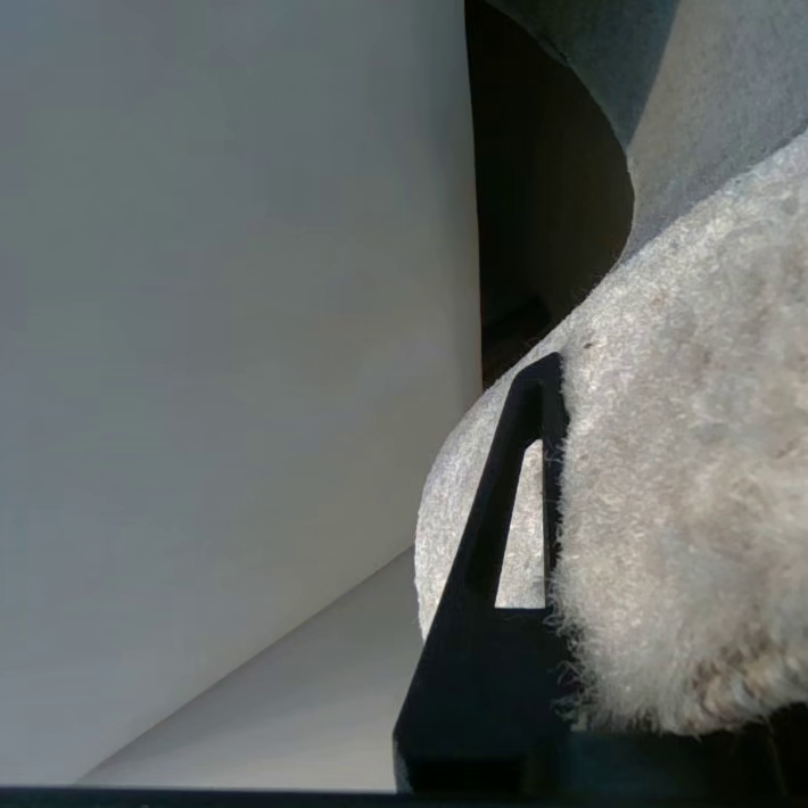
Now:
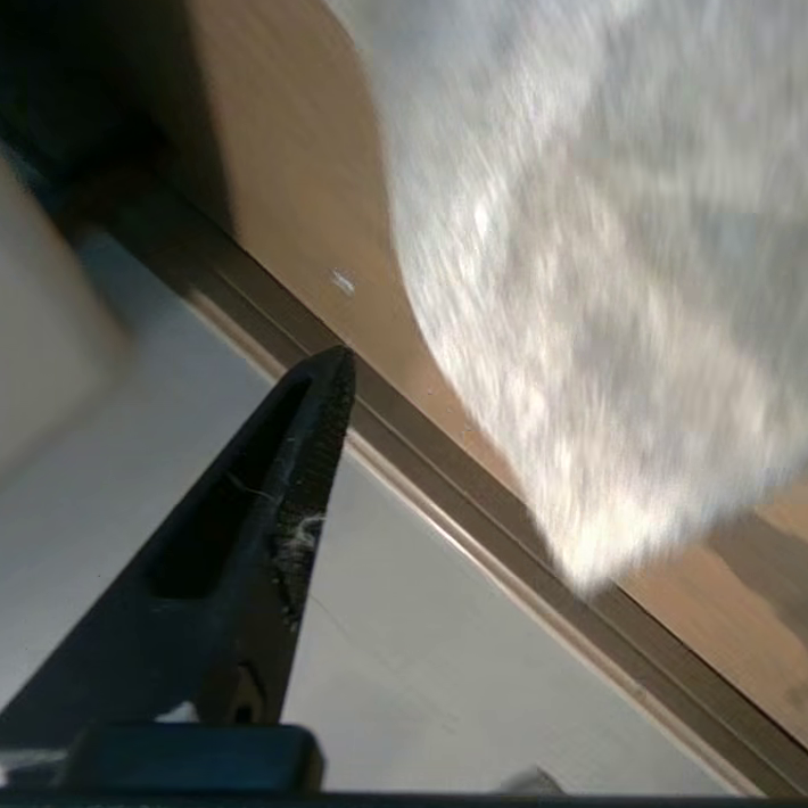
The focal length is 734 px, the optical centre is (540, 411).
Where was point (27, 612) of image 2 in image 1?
[381, 688]
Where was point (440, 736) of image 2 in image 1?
out of view
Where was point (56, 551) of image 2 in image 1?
[410, 640]
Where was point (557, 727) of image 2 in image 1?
out of view
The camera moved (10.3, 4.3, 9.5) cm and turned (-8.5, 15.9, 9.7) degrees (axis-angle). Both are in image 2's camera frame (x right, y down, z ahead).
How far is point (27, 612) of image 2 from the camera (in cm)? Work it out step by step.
Match in image 1: (381, 688)
Lens distortion: small
With the camera's turn undone = (381, 688) rotated by (8.5, -15.9, -9.7) degrees = (207, 630)
Parallax in x = 207 - 27 = 180 px
Pixels from centre = 207 - 540 = -333 px
Depth = (focal length × move right - pixels from centre × move ahead) / parallax = (734 × 10.3 - (-333) × 9.5) / 180 = (7560.2 - (-3163.5)) / 180 = 10723.7 / 180 = 59.6 cm
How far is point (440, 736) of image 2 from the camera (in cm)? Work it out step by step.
Match in image 1: out of view, so can't triangulate
Estimated depth ≈ 63.8 cm
